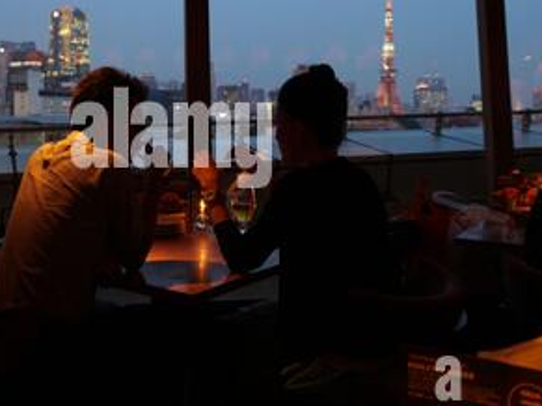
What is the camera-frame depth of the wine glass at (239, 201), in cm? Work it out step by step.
Opposite edges: (235, 178), (239, 227)
True size across the line of sight ≈ 17.4 cm
Apparent size = √((239 - 235)² + (227 - 178)²) = 49 px
Focal length ≈ 680 px
Distance from the camera = focal length × true size / apparent size = 680 × 17.4 / 49 = 241.5 cm
